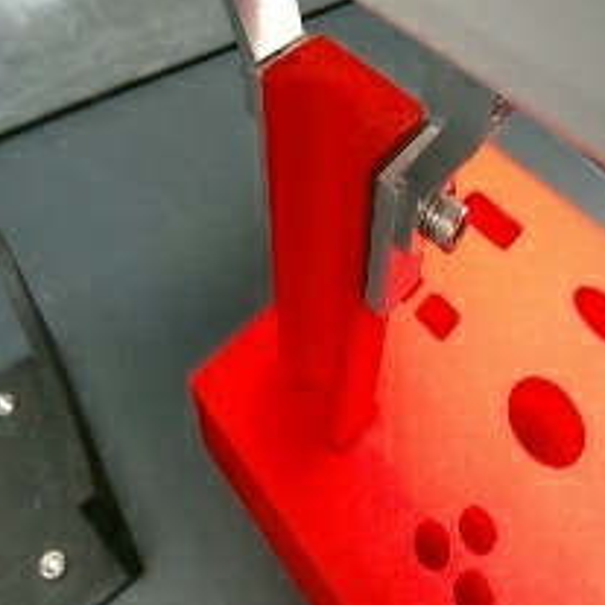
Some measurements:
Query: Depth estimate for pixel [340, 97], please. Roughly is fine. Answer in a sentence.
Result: I'd estimate 12 cm.
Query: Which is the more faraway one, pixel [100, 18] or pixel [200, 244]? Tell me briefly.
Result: Farther: pixel [100, 18]
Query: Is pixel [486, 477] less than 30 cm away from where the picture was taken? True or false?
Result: True
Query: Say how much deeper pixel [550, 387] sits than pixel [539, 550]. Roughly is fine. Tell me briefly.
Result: Something like 4 cm.
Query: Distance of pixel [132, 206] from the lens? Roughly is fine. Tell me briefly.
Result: Around 33 cm.
